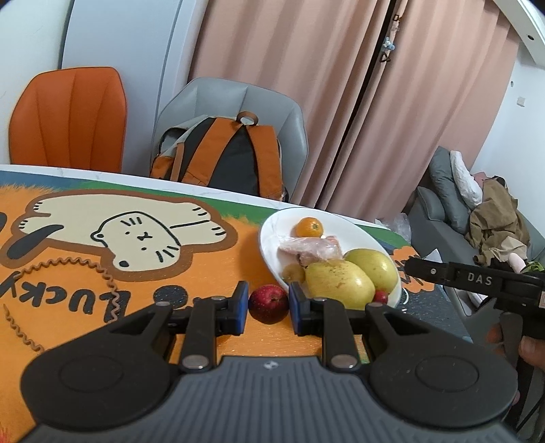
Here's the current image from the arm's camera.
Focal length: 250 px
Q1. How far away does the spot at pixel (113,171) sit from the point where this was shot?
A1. 30.8 in.

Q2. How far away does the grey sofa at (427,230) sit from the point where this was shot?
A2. 65.2 in.

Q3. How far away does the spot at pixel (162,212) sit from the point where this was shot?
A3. 13.6 in.

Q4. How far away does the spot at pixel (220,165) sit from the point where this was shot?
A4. 24.5 in.

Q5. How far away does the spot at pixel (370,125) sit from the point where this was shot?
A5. 55.9 in.

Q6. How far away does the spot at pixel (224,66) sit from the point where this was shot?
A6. 45.7 in.

